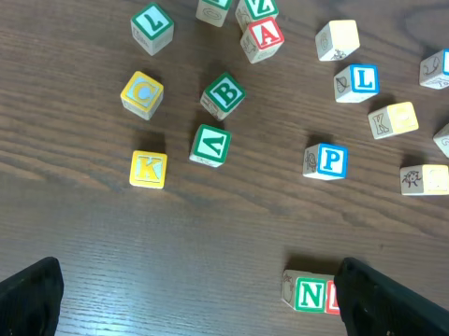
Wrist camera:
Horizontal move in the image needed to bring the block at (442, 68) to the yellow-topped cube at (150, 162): left.
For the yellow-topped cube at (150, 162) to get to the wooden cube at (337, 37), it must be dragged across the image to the right.
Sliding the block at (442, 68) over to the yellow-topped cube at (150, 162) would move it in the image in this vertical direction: down.
